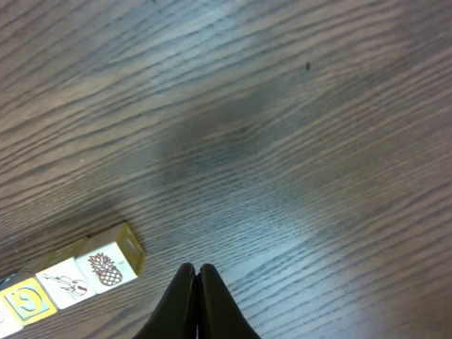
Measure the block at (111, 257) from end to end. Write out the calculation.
True span: about 4.0 cm
Edges: (83, 272), (139, 244)
Apparent span = sqrt((139 - 83)^2 + (272 - 244)^2) = 63 px
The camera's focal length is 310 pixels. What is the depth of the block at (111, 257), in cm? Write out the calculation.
Distance from the camera = focal length * true span / apparent span = 310 * 4.0 / 63 = 19.7 cm
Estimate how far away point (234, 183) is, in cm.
20.8
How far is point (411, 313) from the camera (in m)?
0.23
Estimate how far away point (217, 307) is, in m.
0.07
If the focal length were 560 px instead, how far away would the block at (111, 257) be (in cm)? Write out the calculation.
Distance from the camera = focal length * true span / apparent span = 560 * 4.0 / 63 = 35.6 cm
